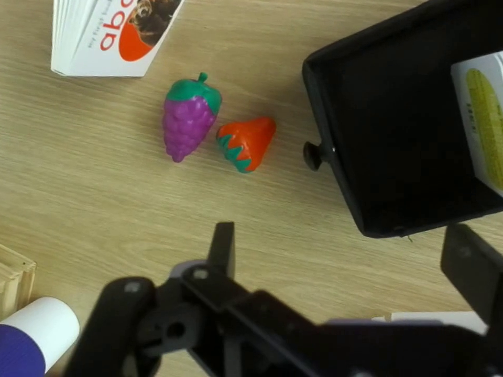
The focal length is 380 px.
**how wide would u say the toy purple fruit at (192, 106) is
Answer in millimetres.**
41 mm

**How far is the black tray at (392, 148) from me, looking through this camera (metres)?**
0.322 m

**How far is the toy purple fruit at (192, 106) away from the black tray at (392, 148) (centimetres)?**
16.8 cm

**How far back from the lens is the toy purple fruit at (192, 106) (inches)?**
11.9 in

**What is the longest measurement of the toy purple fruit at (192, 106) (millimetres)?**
65 mm

